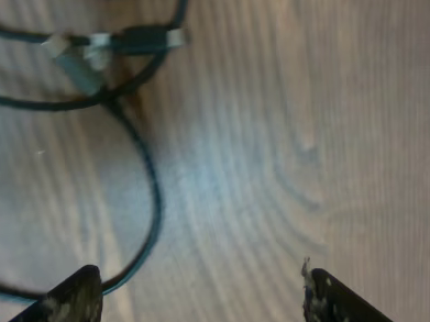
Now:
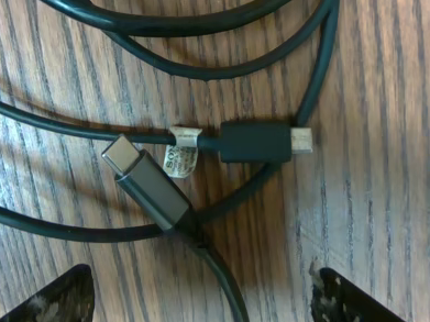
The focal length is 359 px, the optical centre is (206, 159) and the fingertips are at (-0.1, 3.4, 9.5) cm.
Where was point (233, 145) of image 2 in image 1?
[131, 43]
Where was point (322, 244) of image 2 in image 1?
[199, 115]
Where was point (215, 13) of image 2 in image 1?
out of view
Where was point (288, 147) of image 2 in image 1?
[167, 43]
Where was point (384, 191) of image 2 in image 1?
[234, 76]
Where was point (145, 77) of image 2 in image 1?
out of view
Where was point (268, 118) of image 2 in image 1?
[153, 25]
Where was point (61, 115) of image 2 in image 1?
[5, 28]
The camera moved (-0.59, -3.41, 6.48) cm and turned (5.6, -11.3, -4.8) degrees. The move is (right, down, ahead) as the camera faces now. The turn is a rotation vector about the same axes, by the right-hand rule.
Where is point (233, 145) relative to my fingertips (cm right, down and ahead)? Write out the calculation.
Match in image 1: (131, 43)
Lens distortion: small
Corrected for the turn = (131, 43) rotated by (-5.6, 11.3, 4.8) degrees = (212, 80)
Parallax in y = 80 - 145 = -65 px
Pixels from centre = 80 - 159 = -79 px
Depth = (focal length * move down - pixels from centre * move ahead) / parallax = (359 * (-3.41) - (-79) * 6.48) / (-65) = (-1224.19 - (-511.92)) / (-65) = -712.27 / (-65) = 11.0 cm
Right of the camera = (x - centre x) * depth / focal length = (233 - 206) * 11.0 / 359 = 0.8 cm
Down from the camera = (y - centre y) * depth / focal length = (145 - 159) * 11.0 / 359 = -0.4 cm
From the fingertips = (right, down, depth) - fingertips = (0.8, -0.4, 11.0) - (-0.1, 3.4, 9.5) = (0.9, -3.8, 1.5) cm
Would the fingertips close on that exact spot? no
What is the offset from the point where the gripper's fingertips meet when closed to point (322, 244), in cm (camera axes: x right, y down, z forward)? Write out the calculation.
Match in image 1: (199, 115)
Lens distortion: small
Corrected for the turn = (199, 115) rotated by (-5.6, 11.3, 4.8) degrees = (273, 153)
Parallax in y = 153 - 244 = -91 px
Pixels from centre = 153 - 159 = -6 px
Depth = (focal length * move down - pixels from centre * move ahead) / parallax = (359 * (-3.41) - (-6) * 6.48) / (-91) = (-1224.19 - (-38.88)) / (-91) = -1185.31 / (-91) = 13.0 cm
Right of the camera = (x - centre x) * depth / focal length = (322 - 206) * 13.0 / 359 = 4.2 cm
Down from the camera = (y - centre y) * depth / focal length = (244 - 159) * 13.0 / 359 = 3.1 cm
From the fingertips = (right, down, depth) - fingertips = (4.2, 3.1, 13.0) - (-0.1, 3.4, 9.5) = (4.3, -0.3, 3.5) cm
Would the fingertips close on that exact spot? no
